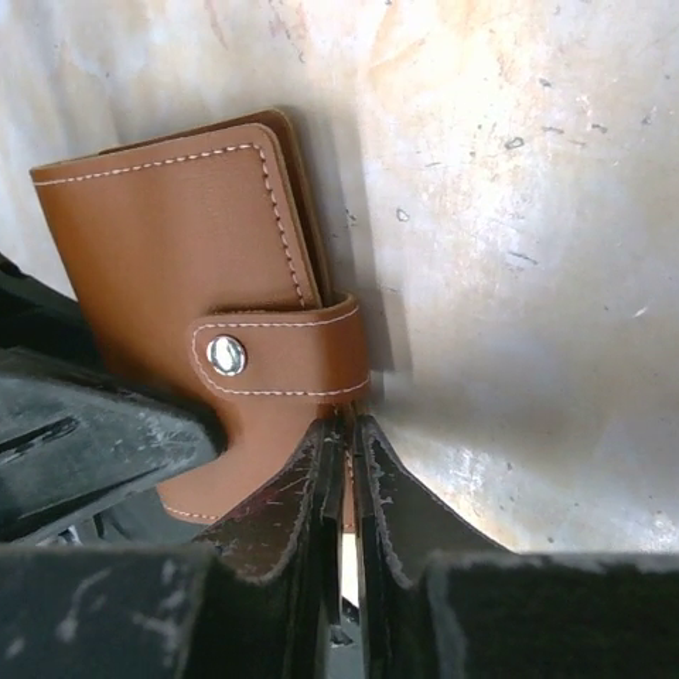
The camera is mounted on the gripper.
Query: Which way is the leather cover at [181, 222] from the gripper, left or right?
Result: Left
